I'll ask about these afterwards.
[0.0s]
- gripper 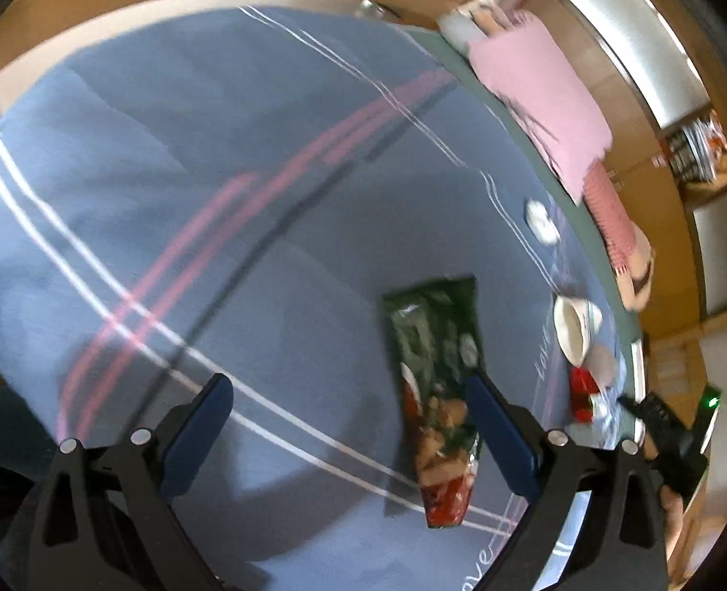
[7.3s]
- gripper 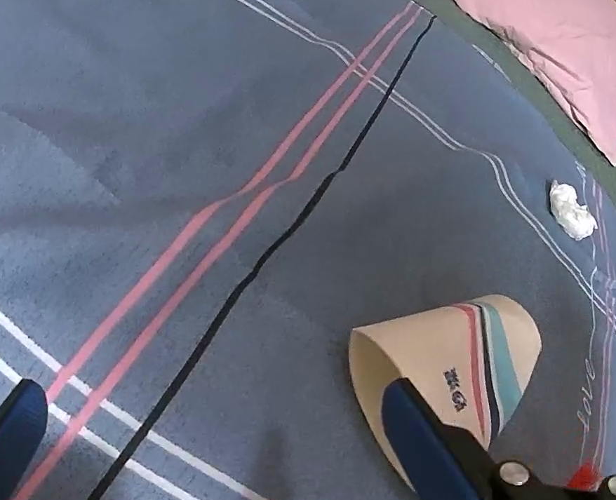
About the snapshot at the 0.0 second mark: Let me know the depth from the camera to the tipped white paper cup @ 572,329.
31.4 cm.
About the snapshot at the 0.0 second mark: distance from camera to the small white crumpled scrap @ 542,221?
32.7 cm.
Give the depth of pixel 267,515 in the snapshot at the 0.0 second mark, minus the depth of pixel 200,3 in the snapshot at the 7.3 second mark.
-16.7 cm.
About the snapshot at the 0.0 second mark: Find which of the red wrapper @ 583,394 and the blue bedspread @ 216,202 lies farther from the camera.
The red wrapper.
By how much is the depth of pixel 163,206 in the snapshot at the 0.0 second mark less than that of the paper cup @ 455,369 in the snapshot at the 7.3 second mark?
4.7 cm.
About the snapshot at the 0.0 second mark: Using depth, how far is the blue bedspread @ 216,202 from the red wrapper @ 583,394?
44.2 cm.
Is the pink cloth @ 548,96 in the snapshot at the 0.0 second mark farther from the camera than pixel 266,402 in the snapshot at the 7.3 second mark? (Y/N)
Y.
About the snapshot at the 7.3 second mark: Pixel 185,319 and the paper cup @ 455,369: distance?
11.5 cm.
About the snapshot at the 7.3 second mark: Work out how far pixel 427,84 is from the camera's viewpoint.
37.3 cm.
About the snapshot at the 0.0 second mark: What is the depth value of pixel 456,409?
14.7 cm.
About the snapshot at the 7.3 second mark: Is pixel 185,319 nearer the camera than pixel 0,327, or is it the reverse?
Pixel 0,327.
